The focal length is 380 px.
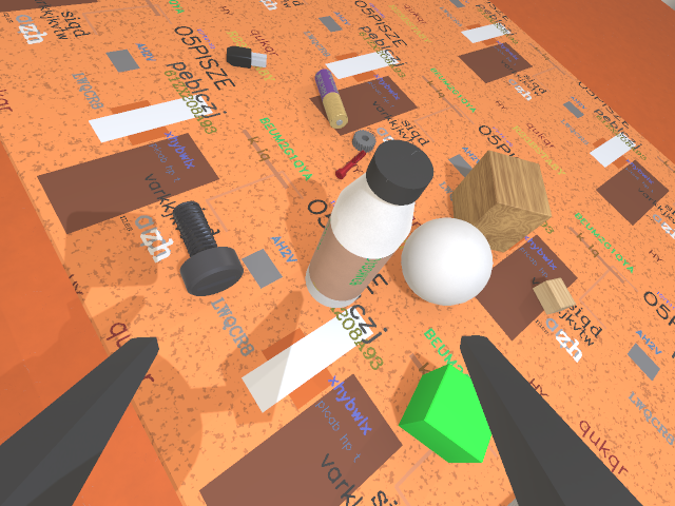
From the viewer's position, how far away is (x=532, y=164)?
0.324m

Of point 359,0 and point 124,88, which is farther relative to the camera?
point 359,0

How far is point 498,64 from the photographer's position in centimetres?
51.4

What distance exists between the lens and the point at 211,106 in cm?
34.5

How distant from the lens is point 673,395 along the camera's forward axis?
0.324 meters

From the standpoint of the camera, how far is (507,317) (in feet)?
1.044

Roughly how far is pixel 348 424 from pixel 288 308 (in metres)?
0.088

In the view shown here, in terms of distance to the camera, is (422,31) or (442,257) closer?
(442,257)

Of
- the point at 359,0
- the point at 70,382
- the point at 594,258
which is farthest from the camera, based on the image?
the point at 70,382

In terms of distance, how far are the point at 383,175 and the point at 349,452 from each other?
0.175 m

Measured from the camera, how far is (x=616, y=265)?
0.384 meters

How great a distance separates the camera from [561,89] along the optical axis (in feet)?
1.729

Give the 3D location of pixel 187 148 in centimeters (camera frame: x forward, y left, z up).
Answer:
(31.7, 12.7, 8.8)

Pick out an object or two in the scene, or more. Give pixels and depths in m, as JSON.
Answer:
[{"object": "bottle", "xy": [368, 224], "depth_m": 0.193}, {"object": "gear", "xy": [364, 140], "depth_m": 0.363}, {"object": "ball", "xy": [446, 261], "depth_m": 0.255}, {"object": "block", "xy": [448, 416], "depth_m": 0.223}, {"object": "bolt", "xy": [209, 264], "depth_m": 0.233}]

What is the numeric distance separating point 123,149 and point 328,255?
0.650 ft

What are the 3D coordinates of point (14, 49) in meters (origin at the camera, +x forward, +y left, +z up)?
(0.319, 0.275, 0.173)

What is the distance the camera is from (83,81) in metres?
0.322

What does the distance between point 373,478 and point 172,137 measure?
0.300 m
